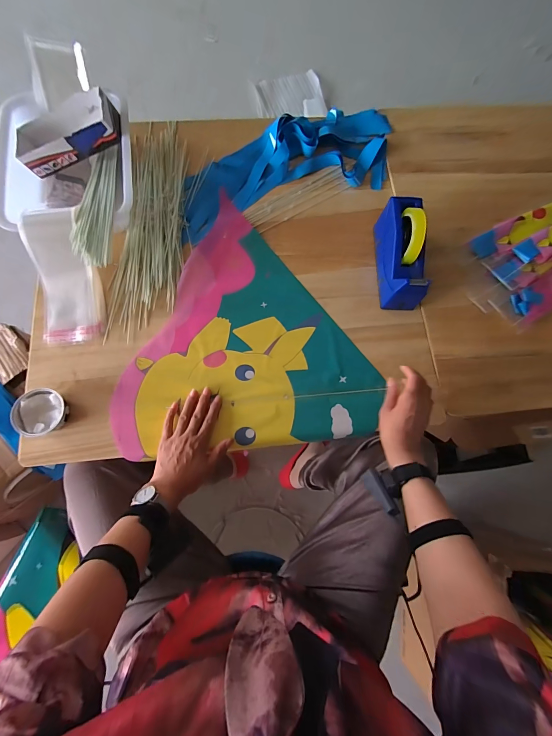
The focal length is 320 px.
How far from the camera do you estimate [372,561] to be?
0.519 m

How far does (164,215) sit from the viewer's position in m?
0.683

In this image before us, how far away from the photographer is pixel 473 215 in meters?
0.722

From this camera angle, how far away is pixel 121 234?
67.7 cm

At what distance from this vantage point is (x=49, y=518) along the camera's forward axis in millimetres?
801

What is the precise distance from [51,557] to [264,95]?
204.4cm

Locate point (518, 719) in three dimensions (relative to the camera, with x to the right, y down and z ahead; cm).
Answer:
(18.8, 27.1, 24.6)

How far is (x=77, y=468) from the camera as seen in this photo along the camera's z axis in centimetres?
60.2

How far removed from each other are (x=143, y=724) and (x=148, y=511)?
0.276m

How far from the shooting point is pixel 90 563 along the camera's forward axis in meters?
0.377

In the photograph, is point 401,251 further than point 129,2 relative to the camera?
No

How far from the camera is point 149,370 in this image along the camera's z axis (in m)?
0.604

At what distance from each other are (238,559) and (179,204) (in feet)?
2.475

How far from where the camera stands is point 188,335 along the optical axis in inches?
24.71

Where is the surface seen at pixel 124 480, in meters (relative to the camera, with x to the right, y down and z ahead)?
(-0.297, 0.220, 0.623)

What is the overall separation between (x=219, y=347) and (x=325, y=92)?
1.652 metres

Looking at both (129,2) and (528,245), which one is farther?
(129,2)

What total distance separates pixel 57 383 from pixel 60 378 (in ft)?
0.037

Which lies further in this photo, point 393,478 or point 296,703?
point 393,478

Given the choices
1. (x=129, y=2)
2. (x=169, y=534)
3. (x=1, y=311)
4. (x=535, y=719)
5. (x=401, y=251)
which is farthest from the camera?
(x=129, y=2)

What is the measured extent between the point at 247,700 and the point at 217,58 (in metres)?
2.341

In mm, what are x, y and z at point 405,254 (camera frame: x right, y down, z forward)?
(247, -217, 609)

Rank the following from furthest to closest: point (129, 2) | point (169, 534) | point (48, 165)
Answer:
point (129, 2) > point (48, 165) > point (169, 534)
